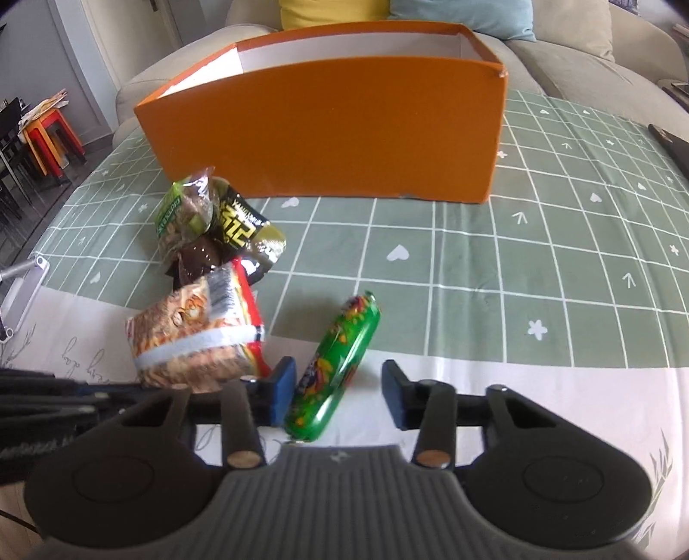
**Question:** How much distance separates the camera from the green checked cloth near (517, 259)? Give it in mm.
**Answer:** 201 mm.

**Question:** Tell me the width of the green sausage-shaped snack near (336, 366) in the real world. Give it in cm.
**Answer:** 1.9 cm.

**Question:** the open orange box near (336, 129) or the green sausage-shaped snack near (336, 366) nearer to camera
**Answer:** The green sausage-shaped snack.

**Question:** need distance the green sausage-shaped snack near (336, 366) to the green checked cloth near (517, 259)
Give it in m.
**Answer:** 0.151 m.

